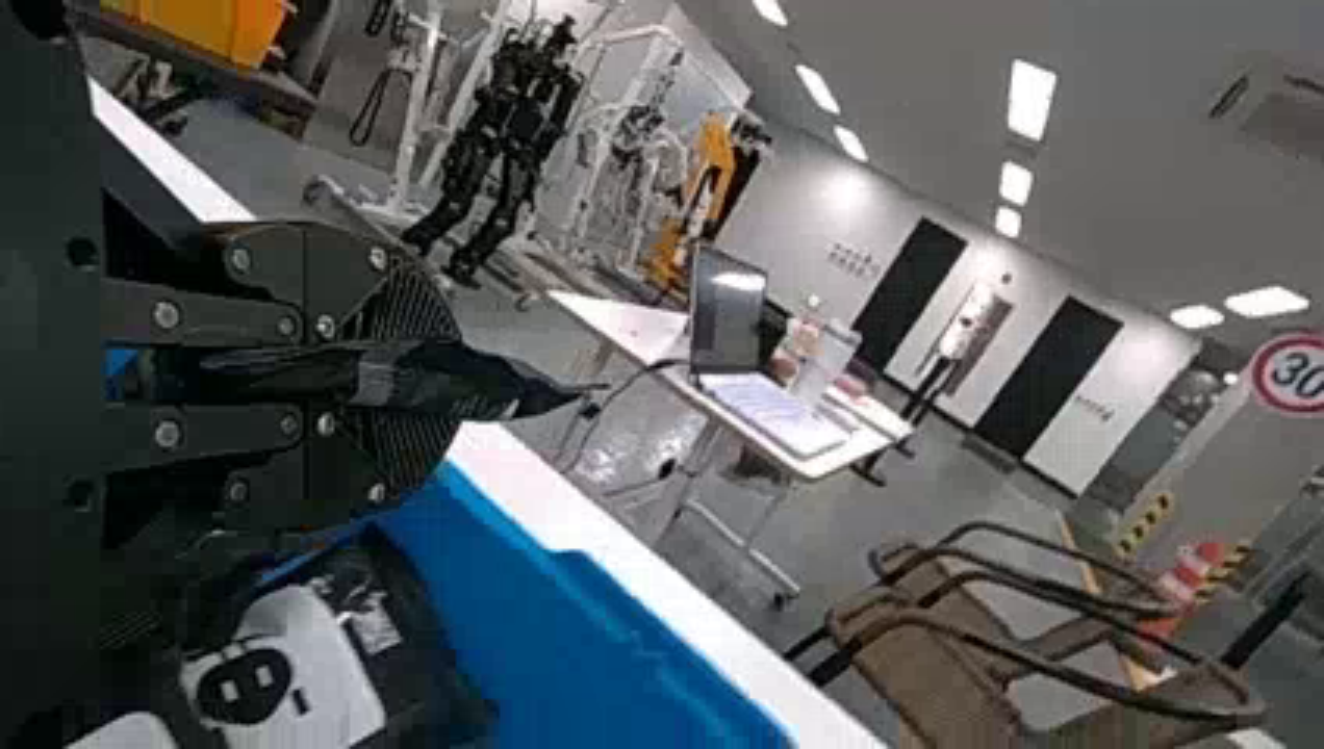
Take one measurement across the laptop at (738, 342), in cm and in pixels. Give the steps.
Physical span ≈ 38.0 cm
Edges: (695, 257), (797, 457)
Apparent span = √((797 − 695)² + (457 − 257)²) = 225 px
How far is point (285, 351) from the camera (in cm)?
13.8
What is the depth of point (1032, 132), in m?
5.139
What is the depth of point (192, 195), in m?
0.593
